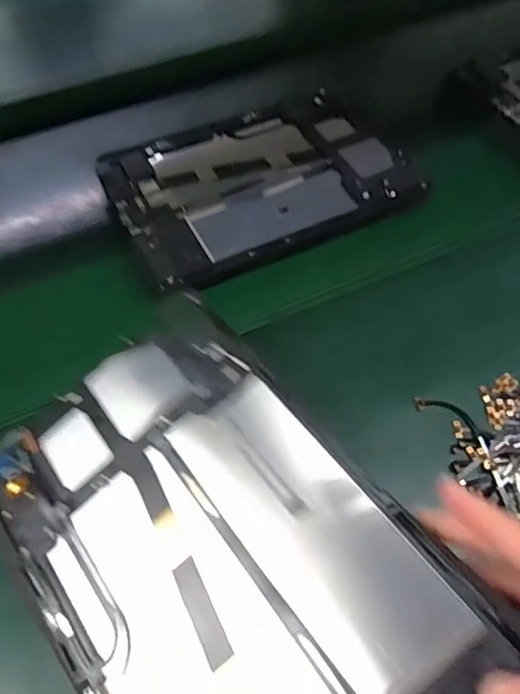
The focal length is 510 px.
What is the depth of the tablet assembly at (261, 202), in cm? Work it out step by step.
Endpoints: (138, 255), (403, 152)
Real size ≈ 23.8 cm
Size in pixels = √((403 - 138)² + (255 - 152)²) = 284 px
Distance from the camera = focal length × real size / size in pixels = 510 × 23.8 / 284 = 42.7 cm
